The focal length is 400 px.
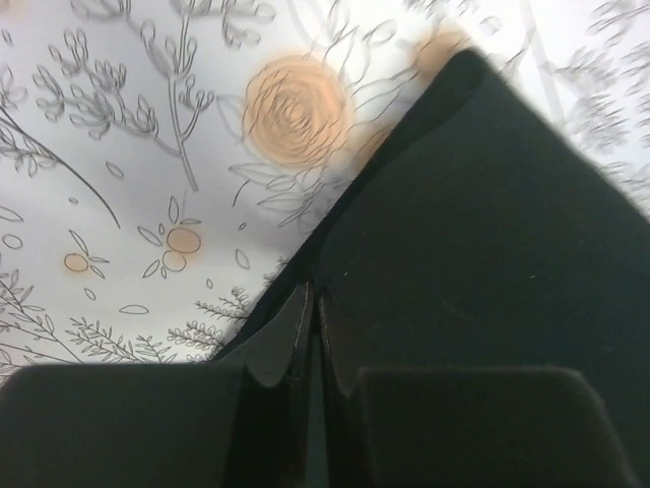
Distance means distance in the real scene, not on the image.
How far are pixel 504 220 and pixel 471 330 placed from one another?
0.197ft

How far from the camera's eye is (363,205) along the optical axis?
0.532 feet

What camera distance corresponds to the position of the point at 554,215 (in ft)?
0.584

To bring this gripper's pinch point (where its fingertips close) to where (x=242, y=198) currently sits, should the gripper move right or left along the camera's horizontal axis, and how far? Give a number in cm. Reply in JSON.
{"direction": "left", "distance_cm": 2.7}

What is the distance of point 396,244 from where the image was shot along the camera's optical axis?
17.3 centimetres

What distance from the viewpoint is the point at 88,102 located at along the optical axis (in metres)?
0.131

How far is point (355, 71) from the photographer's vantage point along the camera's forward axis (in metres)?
0.140

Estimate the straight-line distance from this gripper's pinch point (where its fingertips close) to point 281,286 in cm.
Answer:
2.7

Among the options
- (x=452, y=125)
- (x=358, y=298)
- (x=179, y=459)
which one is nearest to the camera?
(x=179, y=459)

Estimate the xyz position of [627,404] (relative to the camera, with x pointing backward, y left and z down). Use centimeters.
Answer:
(-24.5, -19.3, 9.7)

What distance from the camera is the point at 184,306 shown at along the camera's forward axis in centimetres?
16.9

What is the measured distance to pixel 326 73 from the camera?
0.454 ft

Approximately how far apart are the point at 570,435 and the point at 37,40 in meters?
0.160

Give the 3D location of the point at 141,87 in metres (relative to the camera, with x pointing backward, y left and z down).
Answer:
(-0.132, 0.058, -0.053)

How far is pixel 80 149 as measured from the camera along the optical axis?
137 mm

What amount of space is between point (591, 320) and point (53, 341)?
26.2 centimetres

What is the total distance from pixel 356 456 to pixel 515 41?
0.159 m

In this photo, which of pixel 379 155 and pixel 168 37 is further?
pixel 379 155

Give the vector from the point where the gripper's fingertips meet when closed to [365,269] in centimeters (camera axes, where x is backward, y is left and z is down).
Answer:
(-2.7, -2.3, -0.8)

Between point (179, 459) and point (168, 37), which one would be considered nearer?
point (179, 459)

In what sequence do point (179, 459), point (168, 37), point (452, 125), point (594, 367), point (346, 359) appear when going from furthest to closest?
point (594, 367), point (452, 125), point (168, 37), point (346, 359), point (179, 459)

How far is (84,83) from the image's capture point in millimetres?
129

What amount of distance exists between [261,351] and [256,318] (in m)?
0.094

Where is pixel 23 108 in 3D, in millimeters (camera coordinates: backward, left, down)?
(-129, 96, -46)

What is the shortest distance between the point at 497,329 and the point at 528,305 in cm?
2.0

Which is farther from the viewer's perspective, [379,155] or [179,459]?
[379,155]

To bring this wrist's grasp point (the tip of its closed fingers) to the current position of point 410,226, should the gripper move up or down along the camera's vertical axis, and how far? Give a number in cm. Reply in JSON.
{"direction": "up", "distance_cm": 2.7}
